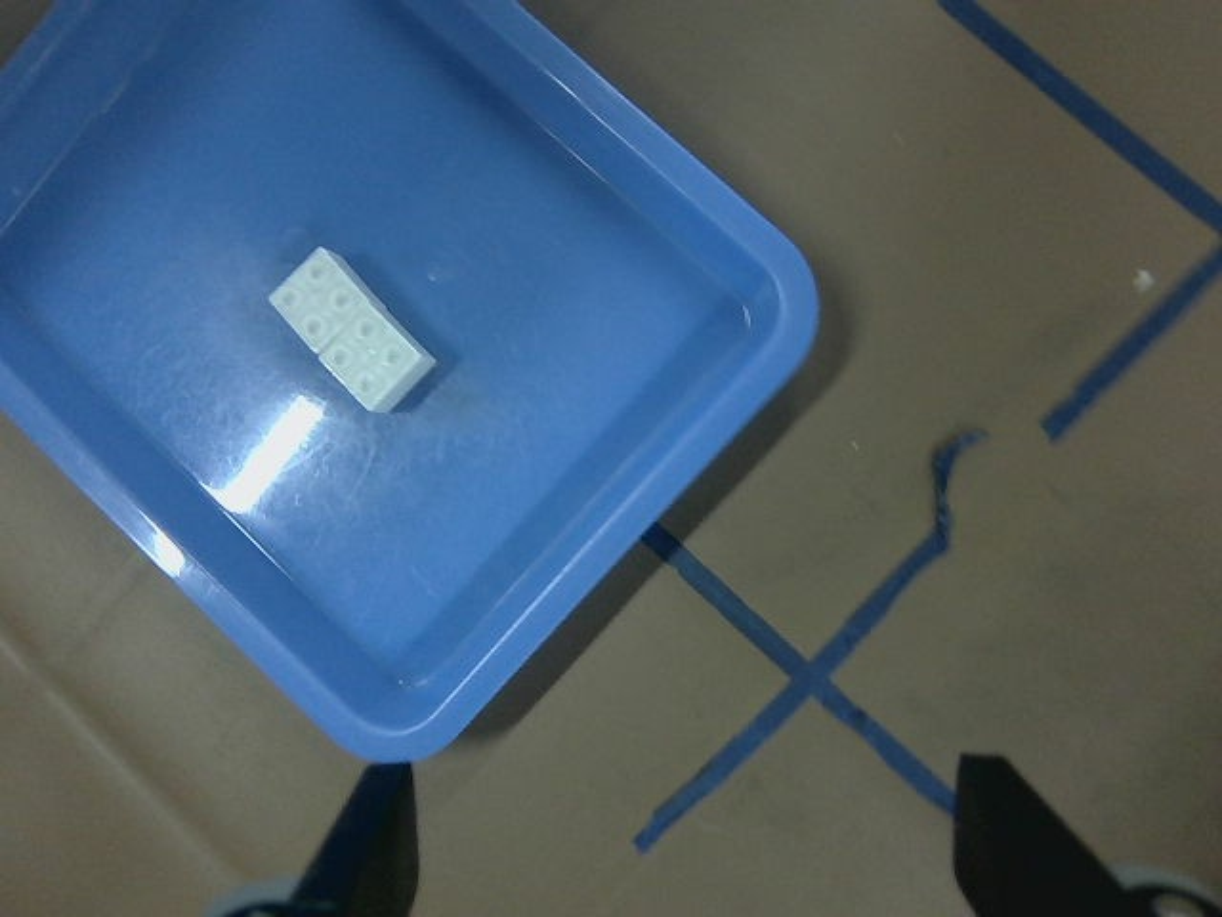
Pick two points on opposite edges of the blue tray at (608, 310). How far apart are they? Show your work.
Real size ≈ 26.3 cm
Edges: (115, 521), (560, 42)
Apparent size = √((560 - 115)² + (521 - 42)²) = 654 px
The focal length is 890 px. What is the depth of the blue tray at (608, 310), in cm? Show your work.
Distance = focal length · real size / apparent size = 890 · 26.3 / 654 = 35.8 cm
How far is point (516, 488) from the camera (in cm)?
37.5
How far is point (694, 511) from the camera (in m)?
0.365
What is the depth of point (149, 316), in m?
0.397
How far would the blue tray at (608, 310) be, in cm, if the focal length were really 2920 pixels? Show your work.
Distance = focal length · real size / apparent size = 2920 · 26.3 / 654 = 117.4 cm
